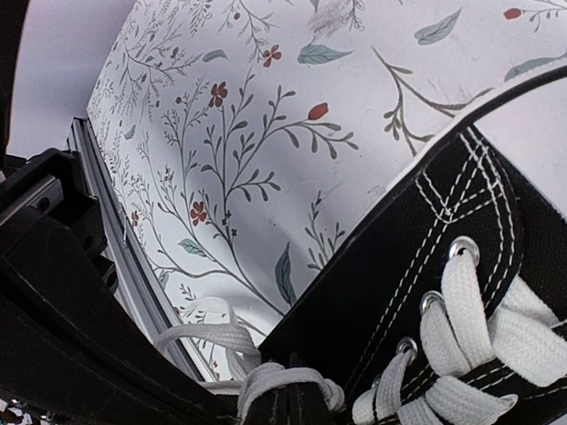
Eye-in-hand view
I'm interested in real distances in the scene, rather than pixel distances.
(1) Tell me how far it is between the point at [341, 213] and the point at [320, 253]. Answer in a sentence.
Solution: The distance of the point at [341, 213] from the point at [320, 253] is about 0.7 inches.
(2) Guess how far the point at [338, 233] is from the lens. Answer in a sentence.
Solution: The camera is separated from the point at [338, 233] by 5.0 inches.
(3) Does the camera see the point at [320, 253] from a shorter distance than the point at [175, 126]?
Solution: Yes
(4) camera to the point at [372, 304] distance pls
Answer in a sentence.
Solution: Relative to the camera, the point at [372, 304] sits at a depth of 3.4 inches.
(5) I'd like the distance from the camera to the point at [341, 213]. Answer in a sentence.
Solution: From the look of it, the point at [341, 213] is 5.0 inches from the camera.
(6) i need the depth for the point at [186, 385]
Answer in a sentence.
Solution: From the lens, the point at [186, 385] is about 2.6 inches away.
